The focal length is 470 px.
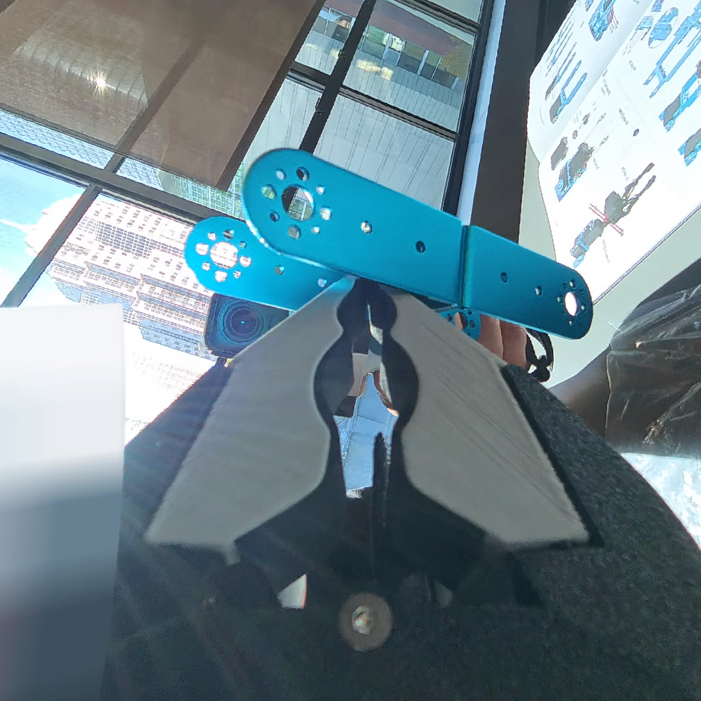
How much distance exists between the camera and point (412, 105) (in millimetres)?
2863

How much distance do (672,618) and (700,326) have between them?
0.199 metres

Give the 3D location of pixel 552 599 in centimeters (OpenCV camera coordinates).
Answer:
(2.5, 3.0, 5.8)

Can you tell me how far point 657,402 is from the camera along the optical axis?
218 mm

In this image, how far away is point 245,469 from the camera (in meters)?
0.075

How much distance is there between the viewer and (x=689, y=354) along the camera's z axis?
0.680ft

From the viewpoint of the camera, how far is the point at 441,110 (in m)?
2.915

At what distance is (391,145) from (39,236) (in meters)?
1.848

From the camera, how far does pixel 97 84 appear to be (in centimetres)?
199.4

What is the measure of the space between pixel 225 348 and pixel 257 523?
237 mm

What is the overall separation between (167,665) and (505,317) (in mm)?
118

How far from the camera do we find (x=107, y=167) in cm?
212.7

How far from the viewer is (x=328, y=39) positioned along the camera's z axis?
2.847 metres

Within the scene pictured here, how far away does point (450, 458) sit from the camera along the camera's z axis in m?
0.076

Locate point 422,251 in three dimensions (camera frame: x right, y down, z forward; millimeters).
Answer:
(20, -27, 123)

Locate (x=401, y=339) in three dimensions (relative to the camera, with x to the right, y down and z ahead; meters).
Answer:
(0.012, -0.003, 0.102)
